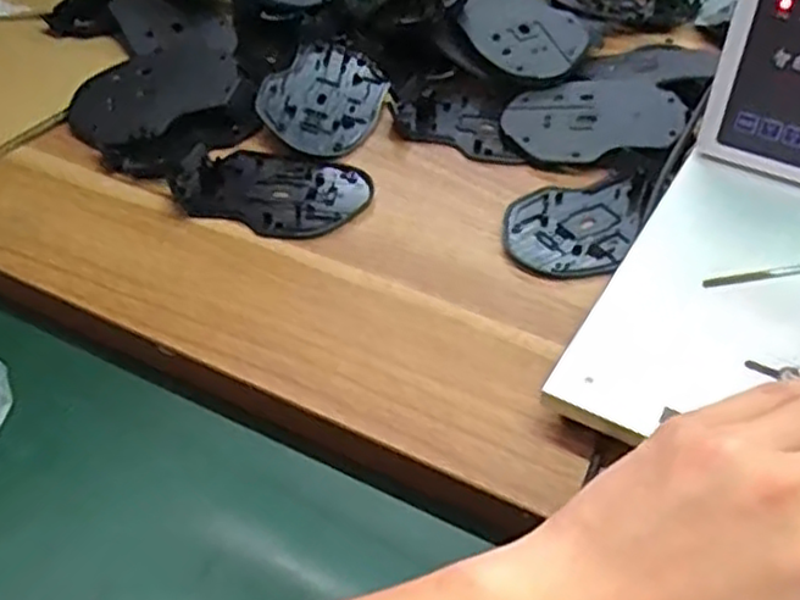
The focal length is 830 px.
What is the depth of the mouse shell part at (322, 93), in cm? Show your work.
Opposite edges: (282, 141), (367, 57)
Actual size ≈ 8.0 cm
Size in pixels = √((367 − 282)² + (141 − 57)²) = 120 px
Depth = focal length × actual size / size in pixels = 830 × 8.0 / 120 = 55.3 cm
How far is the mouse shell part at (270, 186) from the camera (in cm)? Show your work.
Opposite edges: (168, 178), (367, 207)
Actual size ≈ 12.0 cm
Size in pixels = √((367 − 168)² + (207 − 178)²) = 201 px
Depth = focal length × actual size / size in pixels = 830 × 12.0 / 201 = 49.6 cm
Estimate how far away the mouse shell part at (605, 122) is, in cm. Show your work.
Opposite edges: (506, 136), (681, 100)
Actual size ≈ 11.4 cm
Size in pixels = √((681 − 506)² + (136 − 100)²) = 179 px
Depth = focal length × actual size / size in pixels = 830 × 11.4 / 179 = 52.9 cm
